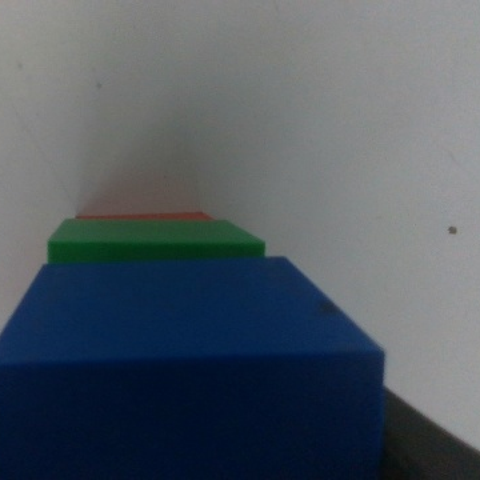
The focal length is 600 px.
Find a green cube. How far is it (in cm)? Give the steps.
Location: (90, 240)
Edge pixels: (48, 241), (251, 235)
Span in the image = √((251 - 48)² + (241 - 235)²) = 203 px
Real span ≈ 6.1 cm
Distance = focal length × real span / span in the image = 600 × 6.1 / 203 = 18.0 cm
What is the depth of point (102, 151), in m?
0.227
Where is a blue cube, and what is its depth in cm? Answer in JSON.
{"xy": [178, 368], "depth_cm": 8.7}
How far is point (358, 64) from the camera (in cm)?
22.9
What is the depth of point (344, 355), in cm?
8.8
